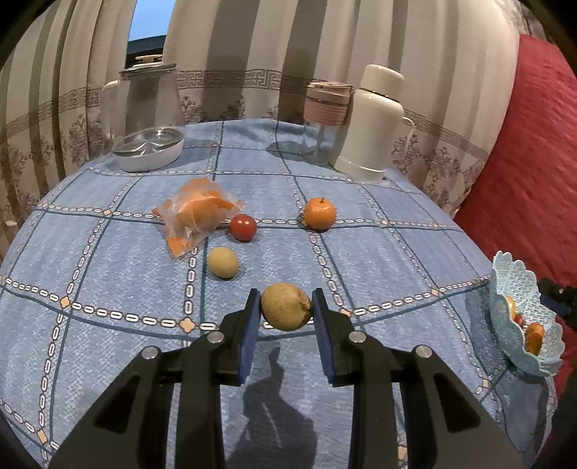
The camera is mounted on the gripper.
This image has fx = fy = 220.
> What's the distance to the pink-lidded cup at [326, 119] from the camera position? [metres] Digits only.
0.374
> Which of the white flask at [375, 123] or the tangerine at [320, 214] is the shorter distance from the camera?
tangerine
> Now find how far the pink-lidded cup at [326, 119] is from the small tan fruit at [223, 262]. [metres] Digits only.
0.340
> Along the viewing direction, how far away is the brown kiwi at [286, 307]? [metres] Digits only.
0.110
